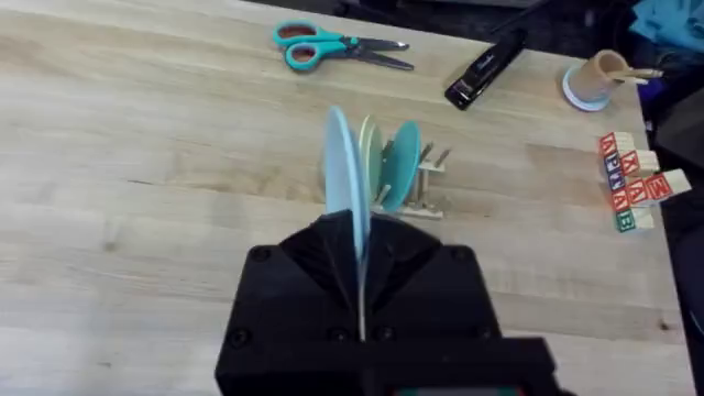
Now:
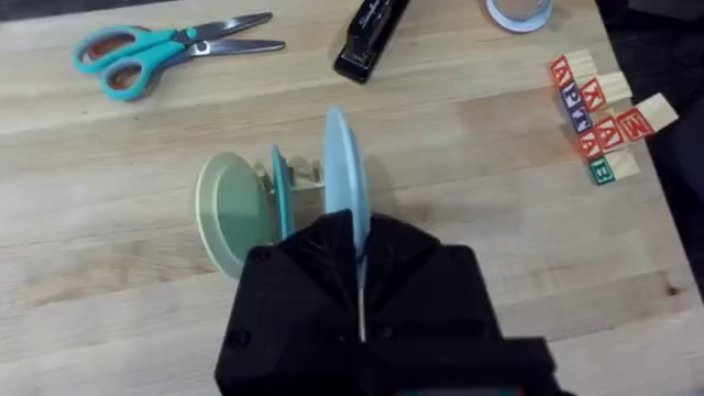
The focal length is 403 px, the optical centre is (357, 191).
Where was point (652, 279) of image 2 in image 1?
[650, 313]
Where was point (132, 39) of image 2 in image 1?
[314, 32]
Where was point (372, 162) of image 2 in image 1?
[456, 164]
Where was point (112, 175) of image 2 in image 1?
[272, 116]
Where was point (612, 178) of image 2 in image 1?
[633, 226]
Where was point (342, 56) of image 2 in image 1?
[454, 87]
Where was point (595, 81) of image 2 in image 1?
[634, 153]
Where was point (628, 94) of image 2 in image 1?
[657, 167]
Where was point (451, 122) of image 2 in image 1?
[520, 155]
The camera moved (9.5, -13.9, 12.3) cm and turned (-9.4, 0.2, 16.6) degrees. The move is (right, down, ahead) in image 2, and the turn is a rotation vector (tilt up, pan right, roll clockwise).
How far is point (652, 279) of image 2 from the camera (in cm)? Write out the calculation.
Same point in image 1: (650, 313)
Lens distortion: small
Without the rotation = (650, 313) rotated by (9.4, -0.2, -16.6) degrees = (655, 159)
Parallax in y = 159 - 279 = -120 px
Pixels from centre = 159 - 191 = -32 px
Depth = (focal length * move down - pixels from centre * move ahead) / parallax = (403 * (-13.9) - (-32) * 12.3) / (-120) = (-5601.7 - (-393.6)) / (-120) = -5208.1 / (-120) = 43.4 cm
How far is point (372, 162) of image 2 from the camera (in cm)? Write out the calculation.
Same point in image 1: (456, 164)
Lens distortion: small
Without the rotation = (456, 164) rotated by (9.4, -0.2, -16.6) degrees = (436, 69)
Parallax in y = 69 - 162 = -93 px
Pixels from centre = 69 - 191 = -122 px
Depth = (focal length * move down - pixels from centre * move ahead) / parallax = (403 * (-13.9) - (-122) * 12.3) / (-93) = (-5601.7 - (-1500.6)) / (-93) = -4101.1 / (-93) = 44.1 cm
